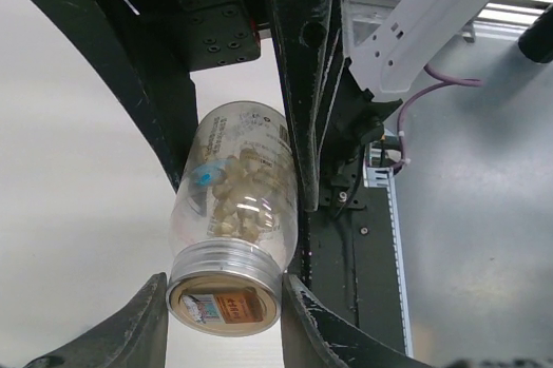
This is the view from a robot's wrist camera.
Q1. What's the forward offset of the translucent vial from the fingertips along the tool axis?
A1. Something like 11 mm.

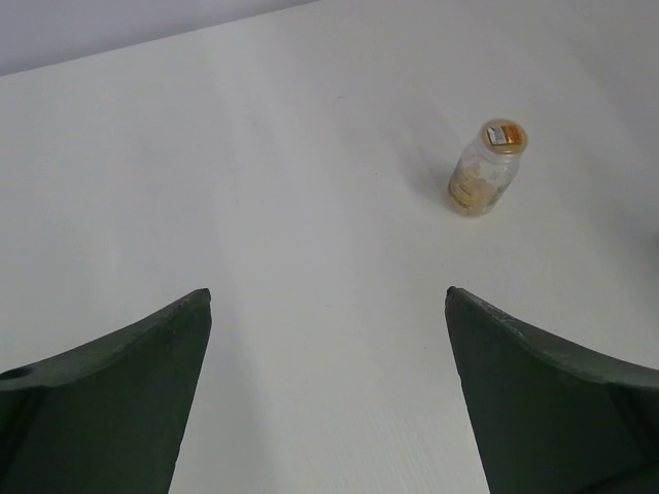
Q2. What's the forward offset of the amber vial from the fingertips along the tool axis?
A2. Something like 183 mm.

